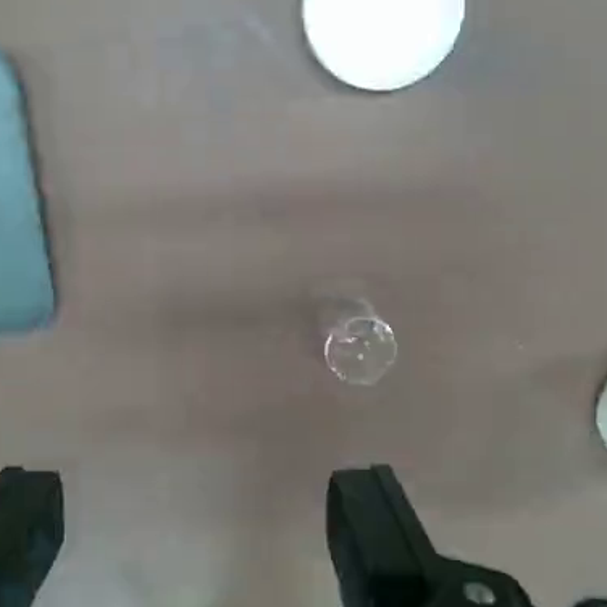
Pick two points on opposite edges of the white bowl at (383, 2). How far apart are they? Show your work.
Real size ≈ 12.3 cm
Edge pixels: (301, 4), (465, 4)
Size in the image = 465 − 301 = 164 px
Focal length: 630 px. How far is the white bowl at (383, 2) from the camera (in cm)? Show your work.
Depth = focal length × real size / size in the image = 630 × 12.3 / 164 = 47.2 cm
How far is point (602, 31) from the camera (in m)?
0.511
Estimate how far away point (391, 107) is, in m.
0.528
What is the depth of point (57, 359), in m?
0.591
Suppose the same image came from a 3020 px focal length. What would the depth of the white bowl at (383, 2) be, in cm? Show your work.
Depth = focal length × real size / size in the image = 3020 × 12.3 / 164 = 226.5 cm
